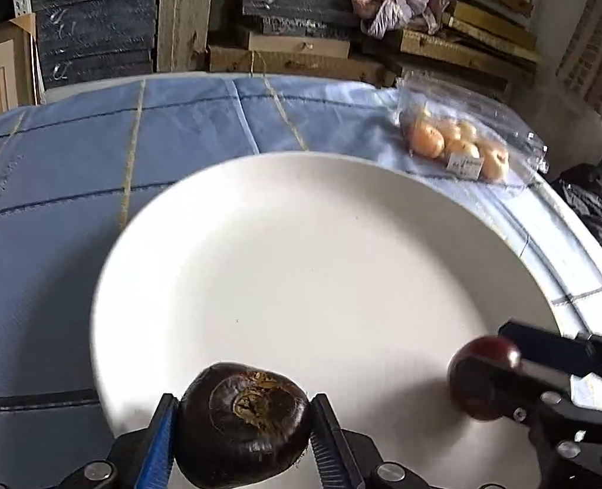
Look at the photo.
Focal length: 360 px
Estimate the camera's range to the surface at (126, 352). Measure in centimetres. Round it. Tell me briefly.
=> About 13 centimeters from the camera.
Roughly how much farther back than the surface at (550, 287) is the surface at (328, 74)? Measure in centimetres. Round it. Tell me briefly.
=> By about 93 centimeters.
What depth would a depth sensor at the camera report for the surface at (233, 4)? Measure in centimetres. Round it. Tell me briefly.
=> 105 centimeters.
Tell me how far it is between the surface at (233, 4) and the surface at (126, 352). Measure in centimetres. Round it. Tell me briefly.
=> Roughly 129 centimeters.
